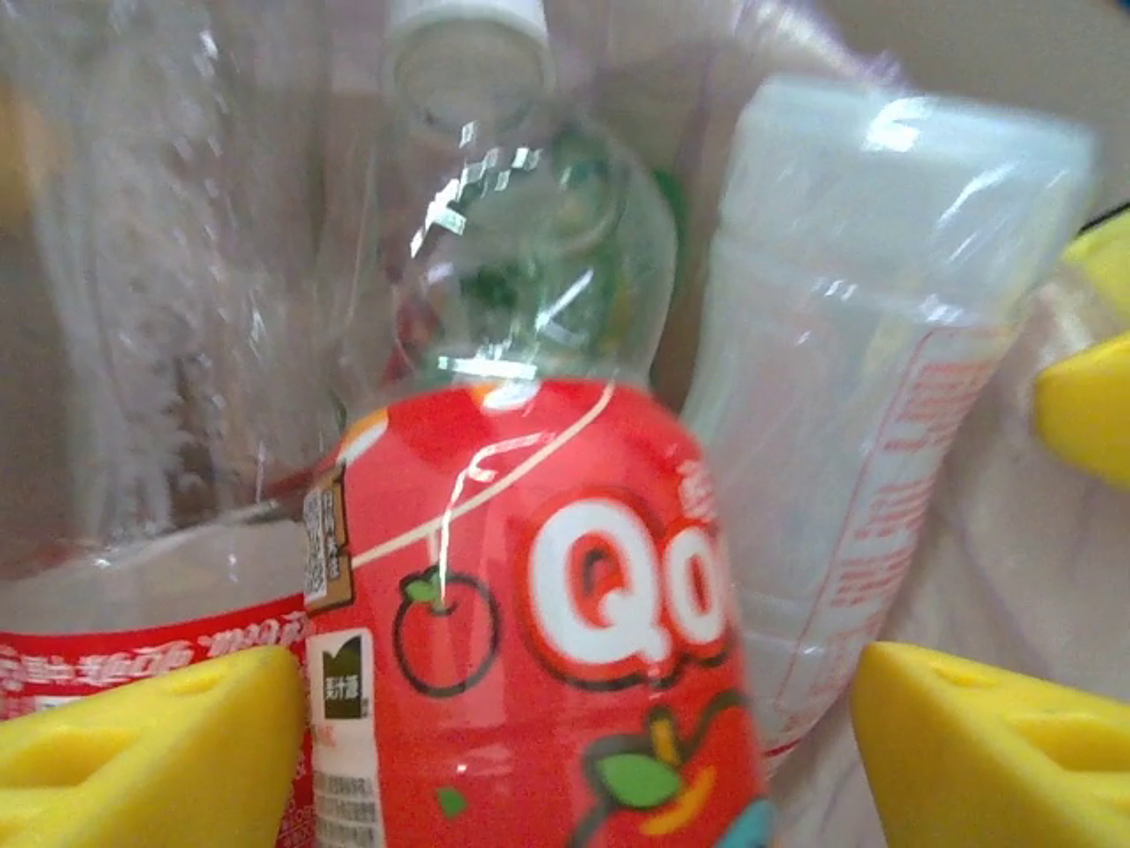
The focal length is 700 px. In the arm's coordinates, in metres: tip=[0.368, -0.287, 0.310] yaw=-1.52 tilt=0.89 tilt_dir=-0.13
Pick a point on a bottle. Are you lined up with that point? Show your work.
Bottle: pixel (523, 652)
Going straight down, the gripper lands at: (577, 681)
Offset right in the image: about -0.010 m
Offset up in the image: about 0.003 m
Image right, in the arm's axes = (cos(yaw), sin(yaw)) = (cos(-1.52), sin(-1.52)) = (0.051, -0.999)
Image up, in the arm's axes = (-sin(yaw), cos(yaw)) = (0.999, 0.051)
Move = offset right * image right + offset up * image up = -0.010 * (0.051, -0.999) + 0.003 * (0.999, 0.051) = (0.002, 0.010) m
Target = tip + move = (0.368, -0.287) + (0.002, 0.010) = (0.370, -0.277) m
Length of the move = sqrt(0.002^2 + 0.010^2) = 0.010 m
Lined up (within 0.02 m)? 0.010 < 0.02, so yes
